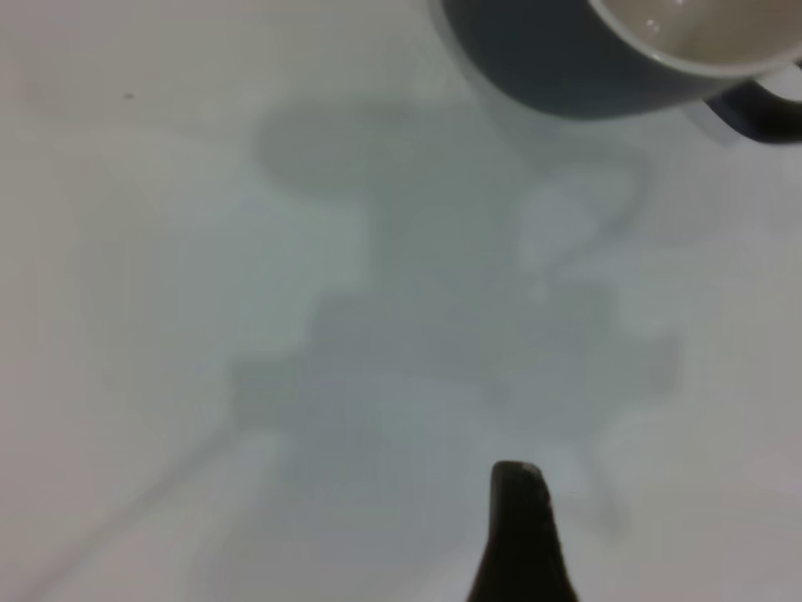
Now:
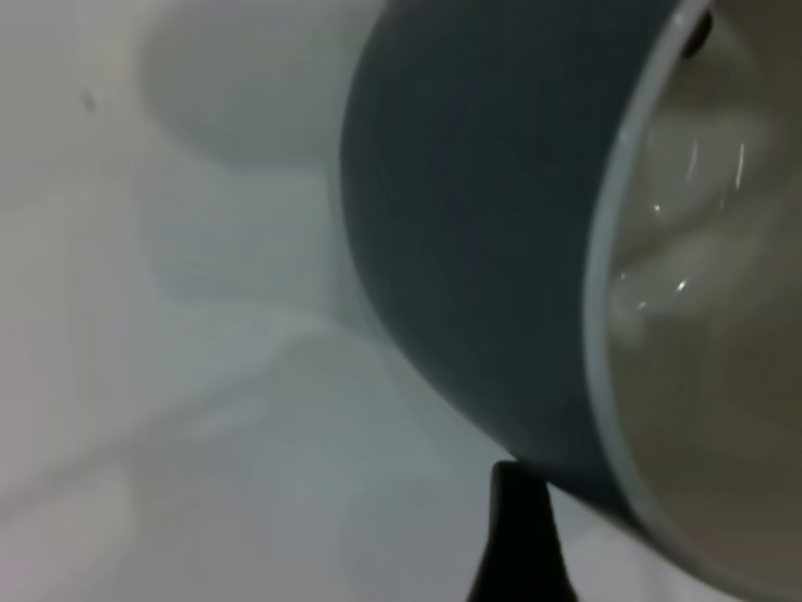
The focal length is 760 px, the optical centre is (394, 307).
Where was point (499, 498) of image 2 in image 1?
on the gripper
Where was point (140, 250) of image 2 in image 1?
[308, 50]
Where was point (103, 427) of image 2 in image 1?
[317, 175]
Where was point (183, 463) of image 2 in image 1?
[371, 190]
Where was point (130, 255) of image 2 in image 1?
[303, 55]
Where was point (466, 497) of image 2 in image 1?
[565, 175]
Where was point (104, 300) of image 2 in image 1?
[296, 89]
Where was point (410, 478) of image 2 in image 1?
[521, 169]
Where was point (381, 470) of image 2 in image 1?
[500, 168]
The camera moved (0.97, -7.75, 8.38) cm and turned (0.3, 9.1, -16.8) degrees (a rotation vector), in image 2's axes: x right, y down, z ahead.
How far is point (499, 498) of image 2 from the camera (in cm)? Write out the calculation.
Same point in image 1: it moves with the camera, so can't triangulate
Depth ≈ 11.1 cm
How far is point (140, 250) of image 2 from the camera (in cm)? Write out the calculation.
Same point in image 1: (308, 50)
Lens distortion: small
Without the rotation = (308, 50) rotated by (-0.3, -9.1, 16.8) degrees = (265, 17)
Parallax in y = 17 - 250 = -233 px
Pixels from centre = 17 - 307 = -290 px
Depth = (focal length · move down - pixels from centre · move ahead) / parallax = (760 · (-7.75) - (-290) · 8.38) / (-233) = (-5890 - (-2430.2)) / (-233) = -3459.8 / (-233) = 14.8 cm
